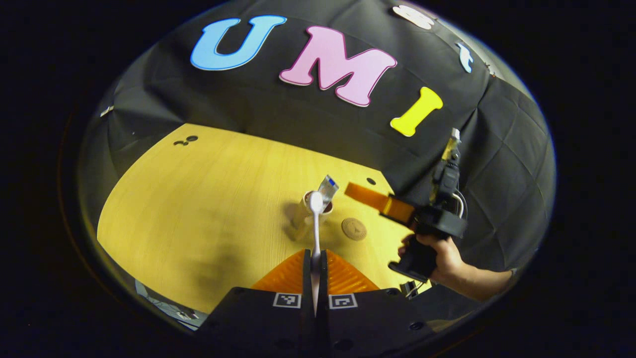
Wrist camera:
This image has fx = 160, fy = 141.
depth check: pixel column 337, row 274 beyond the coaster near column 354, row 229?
no

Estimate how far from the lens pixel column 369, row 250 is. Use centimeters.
around 42 centimeters

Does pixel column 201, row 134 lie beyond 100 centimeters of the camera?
no

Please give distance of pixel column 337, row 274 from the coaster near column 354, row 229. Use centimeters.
around 39 centimeters

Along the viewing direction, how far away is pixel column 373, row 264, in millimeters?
around 390 millimeters

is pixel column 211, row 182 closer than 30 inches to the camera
yes

